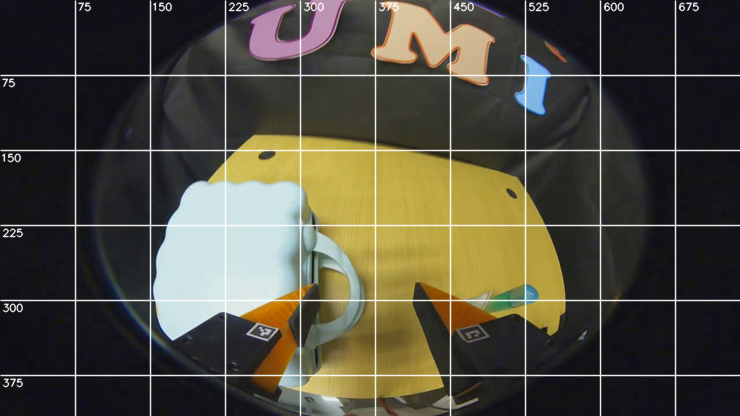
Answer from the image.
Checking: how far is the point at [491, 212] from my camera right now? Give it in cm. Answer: 46.9
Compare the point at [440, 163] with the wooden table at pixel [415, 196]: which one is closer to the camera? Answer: wooden table at pixel [415, 196]
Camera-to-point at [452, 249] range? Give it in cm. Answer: 37.2
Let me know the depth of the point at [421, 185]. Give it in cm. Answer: 49.4
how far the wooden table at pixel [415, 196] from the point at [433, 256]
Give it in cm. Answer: 18.2
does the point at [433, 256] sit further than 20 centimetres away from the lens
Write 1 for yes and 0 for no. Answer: 1
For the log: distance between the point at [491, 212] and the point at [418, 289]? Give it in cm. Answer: 46.4
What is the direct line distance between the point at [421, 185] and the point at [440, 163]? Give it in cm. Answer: 17.3
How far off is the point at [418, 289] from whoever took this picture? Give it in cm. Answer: 14.0
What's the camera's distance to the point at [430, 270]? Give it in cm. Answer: 33.4
